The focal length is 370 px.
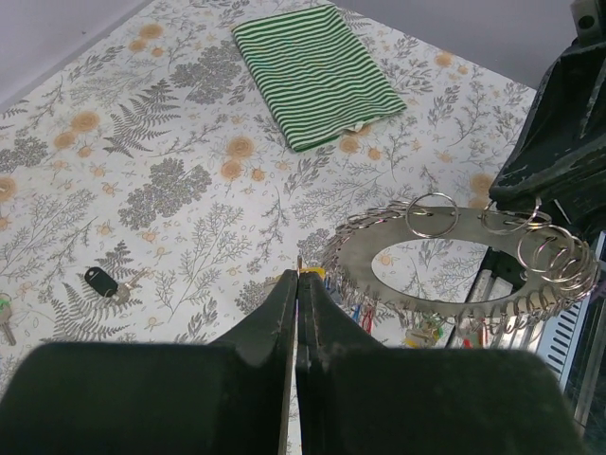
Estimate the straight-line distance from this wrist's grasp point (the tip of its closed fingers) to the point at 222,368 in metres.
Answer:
0.117

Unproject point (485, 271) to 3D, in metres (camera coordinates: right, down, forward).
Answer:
(0.232, 0.051, 0.472)

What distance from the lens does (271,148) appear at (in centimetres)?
53.9

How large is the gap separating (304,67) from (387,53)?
15.7 centimetres

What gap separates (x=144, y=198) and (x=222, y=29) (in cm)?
35.7

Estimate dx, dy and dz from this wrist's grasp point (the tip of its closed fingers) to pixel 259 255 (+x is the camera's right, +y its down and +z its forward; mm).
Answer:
(-53, 11, 317)

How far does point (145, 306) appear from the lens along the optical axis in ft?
1.413

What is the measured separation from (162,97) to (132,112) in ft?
0.170

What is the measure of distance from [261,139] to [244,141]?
2.5 cm

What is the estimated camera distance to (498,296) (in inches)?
18.06

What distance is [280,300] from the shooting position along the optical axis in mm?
106

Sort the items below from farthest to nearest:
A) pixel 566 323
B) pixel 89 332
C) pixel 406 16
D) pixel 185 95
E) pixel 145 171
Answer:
pixel 406 16 > pixel 185 95 > pixel 145 171 > pixel 566 323 > pixel 89 332

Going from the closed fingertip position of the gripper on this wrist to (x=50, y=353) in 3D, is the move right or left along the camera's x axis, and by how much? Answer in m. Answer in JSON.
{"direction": "left", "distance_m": 0.019}

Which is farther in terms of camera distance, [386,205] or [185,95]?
[185,95]

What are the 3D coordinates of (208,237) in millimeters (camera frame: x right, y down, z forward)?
(-124, 7, 473)

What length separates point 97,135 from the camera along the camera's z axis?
0.536 meters

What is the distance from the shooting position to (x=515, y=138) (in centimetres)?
57.1

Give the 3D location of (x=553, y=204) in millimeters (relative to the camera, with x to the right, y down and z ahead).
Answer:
(285, -32, 418)

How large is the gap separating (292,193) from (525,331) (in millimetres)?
338

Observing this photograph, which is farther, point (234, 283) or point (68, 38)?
point (68, 38)

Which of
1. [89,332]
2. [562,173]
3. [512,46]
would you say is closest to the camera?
[562,173]

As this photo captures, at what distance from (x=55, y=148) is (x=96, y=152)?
0.059 metres

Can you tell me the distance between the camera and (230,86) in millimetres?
588

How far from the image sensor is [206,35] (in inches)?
25.21

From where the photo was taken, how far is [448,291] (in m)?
0.458

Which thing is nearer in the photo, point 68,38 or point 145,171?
point 145,171

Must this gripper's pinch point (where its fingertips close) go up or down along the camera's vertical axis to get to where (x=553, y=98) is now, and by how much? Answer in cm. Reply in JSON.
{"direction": "up", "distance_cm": 8.0}
